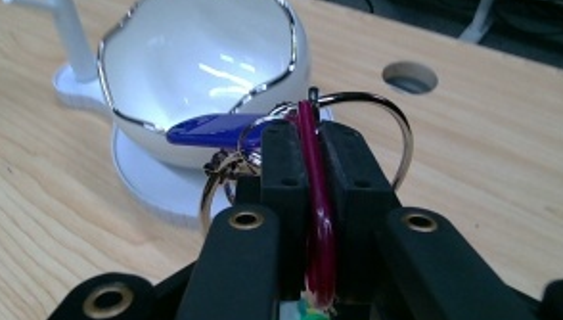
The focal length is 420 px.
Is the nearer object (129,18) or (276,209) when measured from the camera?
(276,209)

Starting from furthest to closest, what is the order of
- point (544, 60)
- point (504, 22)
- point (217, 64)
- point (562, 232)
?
point (504, 22) > point (544, 60) > point (217, 64) > point (562, 232)

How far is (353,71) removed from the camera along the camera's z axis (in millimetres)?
384

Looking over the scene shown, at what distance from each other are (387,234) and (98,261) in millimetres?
235

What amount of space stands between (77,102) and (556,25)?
1848 mm

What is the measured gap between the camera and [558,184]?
29.6 cm

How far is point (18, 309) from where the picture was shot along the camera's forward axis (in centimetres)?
23.9

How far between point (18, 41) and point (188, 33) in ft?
0.77

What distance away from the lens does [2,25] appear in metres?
0.44

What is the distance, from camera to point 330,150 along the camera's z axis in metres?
0.09

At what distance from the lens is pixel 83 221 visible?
0.28 metres

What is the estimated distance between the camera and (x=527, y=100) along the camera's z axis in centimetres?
35.6

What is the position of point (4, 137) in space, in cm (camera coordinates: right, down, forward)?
(-22.6, -1.9, 33.3)

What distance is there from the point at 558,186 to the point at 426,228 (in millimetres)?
281

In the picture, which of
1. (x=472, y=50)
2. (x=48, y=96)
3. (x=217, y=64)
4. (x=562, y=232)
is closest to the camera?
(x=562, y=232)

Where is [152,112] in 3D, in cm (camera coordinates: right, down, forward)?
(-8.9, -3.3, 28.4)

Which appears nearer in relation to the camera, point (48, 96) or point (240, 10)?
point (240, 10)

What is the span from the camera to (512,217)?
0.28 meters

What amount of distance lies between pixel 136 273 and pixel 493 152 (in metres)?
0.27

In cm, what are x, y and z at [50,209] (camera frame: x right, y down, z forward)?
(-15.9, 3.4, 28.5)

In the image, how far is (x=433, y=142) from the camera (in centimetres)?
32.4

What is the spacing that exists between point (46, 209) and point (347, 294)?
26.8 cm

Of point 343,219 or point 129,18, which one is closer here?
point 343,219
